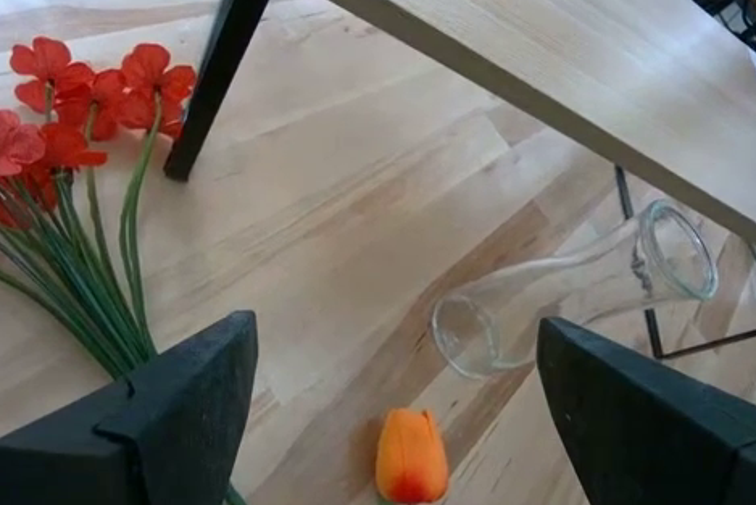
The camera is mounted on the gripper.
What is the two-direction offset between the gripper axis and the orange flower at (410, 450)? 1.4 centimeters to the right, 12.1 centimeters down.
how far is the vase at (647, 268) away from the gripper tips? 17.8 centimeters.
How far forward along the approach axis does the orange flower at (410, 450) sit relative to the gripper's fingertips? 10.7 centimeters.
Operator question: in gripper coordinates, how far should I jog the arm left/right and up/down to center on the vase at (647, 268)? 12.2 centimeters to the right, 3.4 centimeters down.
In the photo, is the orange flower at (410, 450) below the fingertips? Yes.
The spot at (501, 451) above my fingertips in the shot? No.
